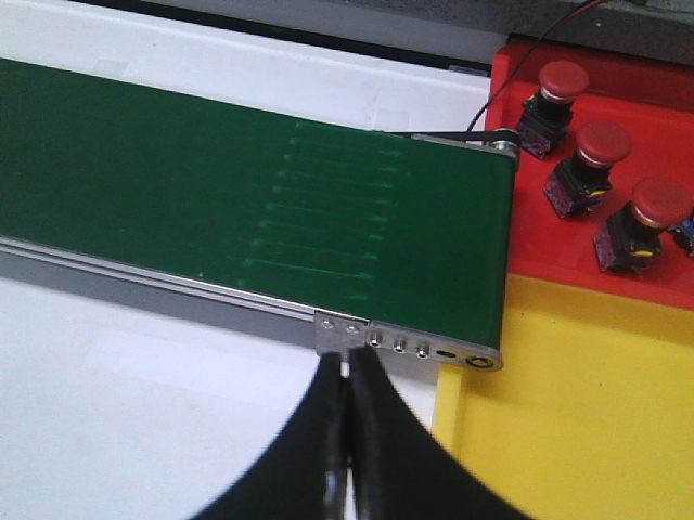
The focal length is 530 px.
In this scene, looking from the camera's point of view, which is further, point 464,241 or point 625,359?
point 625,359

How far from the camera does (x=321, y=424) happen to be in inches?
3.27

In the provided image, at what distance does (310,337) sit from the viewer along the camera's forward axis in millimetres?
384

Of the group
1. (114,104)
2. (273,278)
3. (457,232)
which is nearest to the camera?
(273,278)

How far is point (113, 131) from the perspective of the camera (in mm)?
386

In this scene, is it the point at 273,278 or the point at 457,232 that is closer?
the point at 273,278

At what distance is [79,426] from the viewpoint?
34.9 cm

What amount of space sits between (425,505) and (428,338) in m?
0.25

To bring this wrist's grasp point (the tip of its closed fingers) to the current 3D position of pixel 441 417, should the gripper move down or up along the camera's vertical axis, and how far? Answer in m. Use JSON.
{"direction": "down", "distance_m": 0.073}

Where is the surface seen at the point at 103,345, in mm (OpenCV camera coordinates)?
(-169, 68, 378)

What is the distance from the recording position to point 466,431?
349 mm

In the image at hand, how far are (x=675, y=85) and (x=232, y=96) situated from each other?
0.41 meters

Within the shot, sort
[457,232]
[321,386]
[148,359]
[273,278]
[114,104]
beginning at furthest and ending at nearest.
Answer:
[114,104] → [148,359] → [457,232] → [273,278] → [321,386]

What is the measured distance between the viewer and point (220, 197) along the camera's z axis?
35.9cm

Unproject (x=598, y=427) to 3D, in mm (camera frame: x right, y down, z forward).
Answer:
(165, 117, 351)

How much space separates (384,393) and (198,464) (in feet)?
0.94

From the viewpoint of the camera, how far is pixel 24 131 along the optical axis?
1.259 feet

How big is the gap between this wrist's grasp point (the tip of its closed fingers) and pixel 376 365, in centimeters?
1.8

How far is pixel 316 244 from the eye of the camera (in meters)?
0.34

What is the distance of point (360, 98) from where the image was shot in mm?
513

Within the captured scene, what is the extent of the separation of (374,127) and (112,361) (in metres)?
0.29

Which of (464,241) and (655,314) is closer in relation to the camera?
(464,241)

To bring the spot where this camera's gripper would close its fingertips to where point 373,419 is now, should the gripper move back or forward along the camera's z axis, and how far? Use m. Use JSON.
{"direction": "back", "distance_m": 0.032}

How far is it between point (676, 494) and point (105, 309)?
0.40m

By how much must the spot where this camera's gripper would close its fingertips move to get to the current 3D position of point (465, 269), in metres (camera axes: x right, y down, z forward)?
(0.073, -0.018, 0.218)

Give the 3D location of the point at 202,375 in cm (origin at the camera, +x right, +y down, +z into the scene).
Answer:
(-9.7, 8.8, 36.8)

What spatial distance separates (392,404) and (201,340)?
1.031 feet
